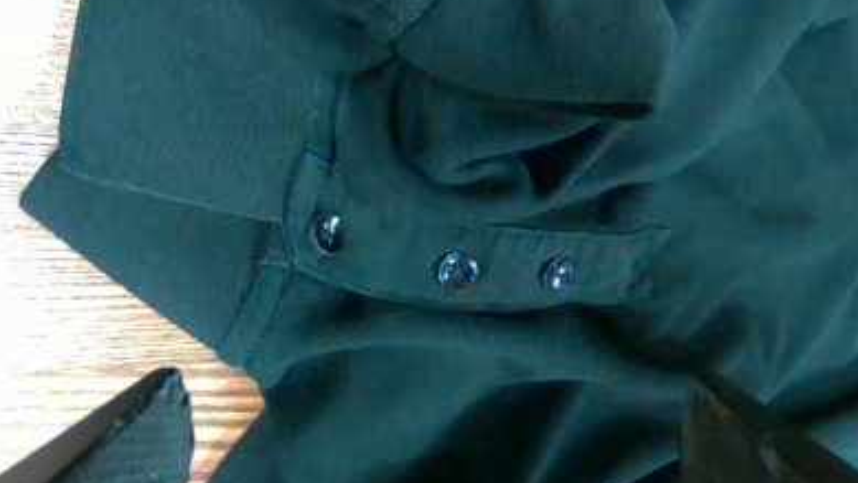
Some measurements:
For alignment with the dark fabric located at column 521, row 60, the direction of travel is right.
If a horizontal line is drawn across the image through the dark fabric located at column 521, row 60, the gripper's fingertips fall below it.
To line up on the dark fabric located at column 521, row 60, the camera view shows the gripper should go up.
